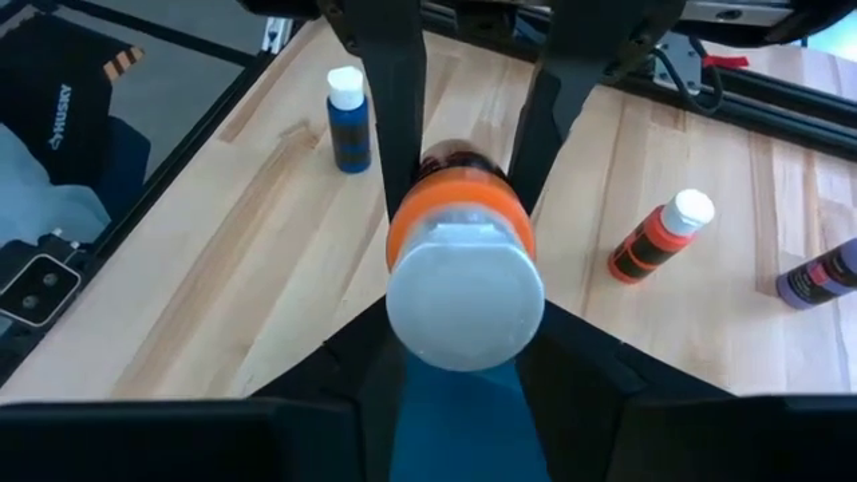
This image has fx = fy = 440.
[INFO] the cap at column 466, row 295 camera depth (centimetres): 7
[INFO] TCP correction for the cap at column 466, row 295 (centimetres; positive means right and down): (+0, -2)
